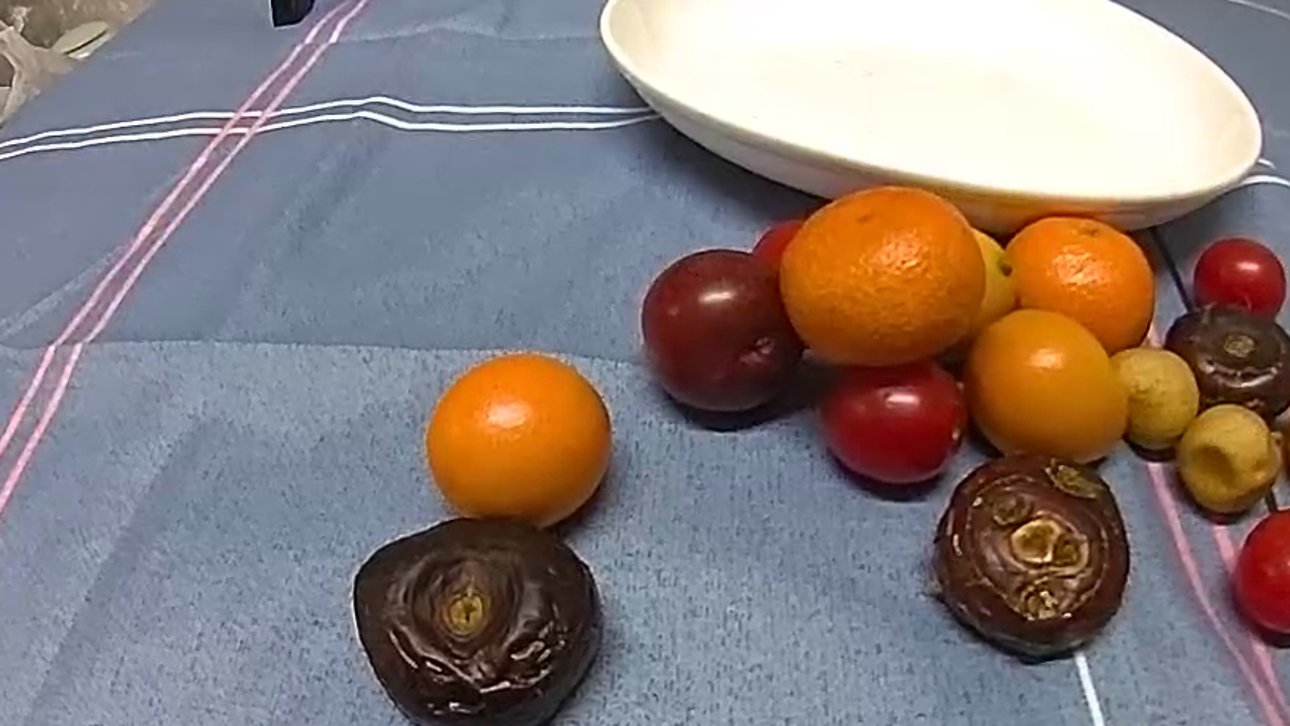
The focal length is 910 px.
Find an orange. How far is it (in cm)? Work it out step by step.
Location: (520, 436)
Opposite edges: (428, 425), (609, 448)
Apparent span = √((609 - 428)² + (448 - 425)²) = 182 px
Actual span ≈ 3.8 cm
Distance = focal length × actual span / apparent span = 910 × 3.8 / 182 = 19.0 cm
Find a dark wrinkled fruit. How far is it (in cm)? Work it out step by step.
Location: (479, 616)
Opposite edges: (372, 670), (596, 587)
Apparent span = √((596 - 372)² + (670 - 587)²) = 239 px
Actual span ≈ 4.5 cm
Distance = focal length × actual span / apparent span = 910 × 4.5 / 239 = 17.1 cm
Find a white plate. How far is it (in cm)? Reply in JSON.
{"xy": [831, 64], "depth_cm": 34.7}
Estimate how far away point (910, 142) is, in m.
0.305
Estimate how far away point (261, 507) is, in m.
0.200
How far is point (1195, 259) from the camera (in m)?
0.278
